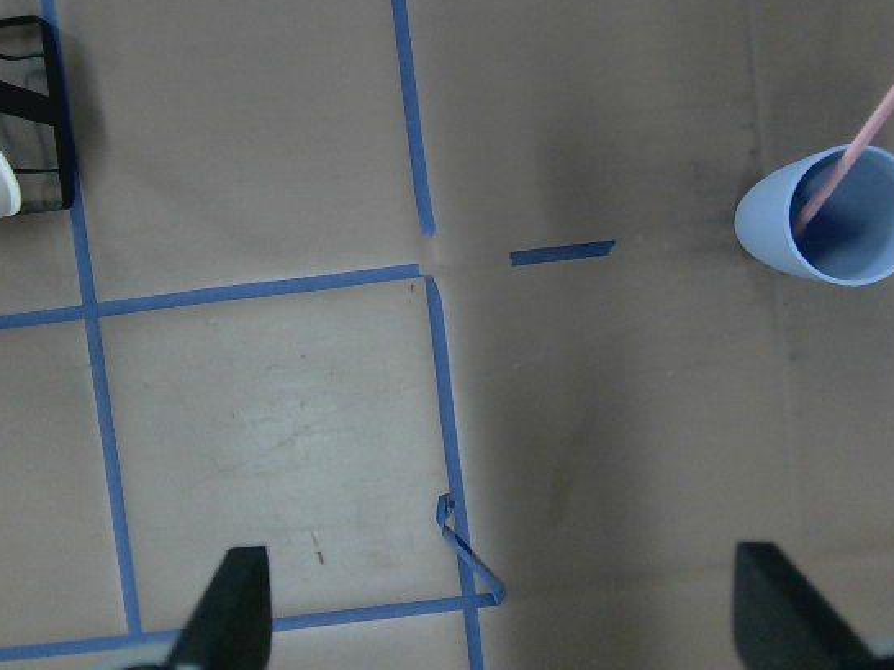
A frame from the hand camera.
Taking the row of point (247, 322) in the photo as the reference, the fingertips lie below it.
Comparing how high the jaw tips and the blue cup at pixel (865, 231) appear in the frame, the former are lower.
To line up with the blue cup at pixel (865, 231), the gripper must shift right.
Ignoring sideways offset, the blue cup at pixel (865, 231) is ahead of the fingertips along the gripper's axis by 30.7 centimetres.
